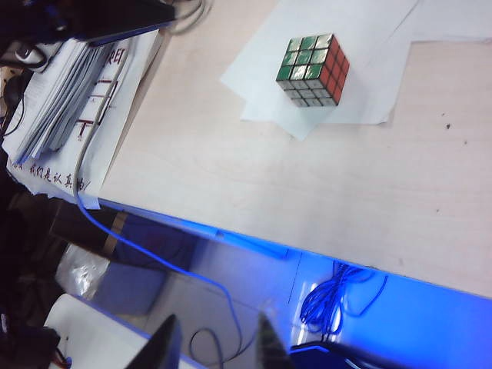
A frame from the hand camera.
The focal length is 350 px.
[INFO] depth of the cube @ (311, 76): 38.1 cm
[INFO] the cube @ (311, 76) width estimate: 8.5 cm
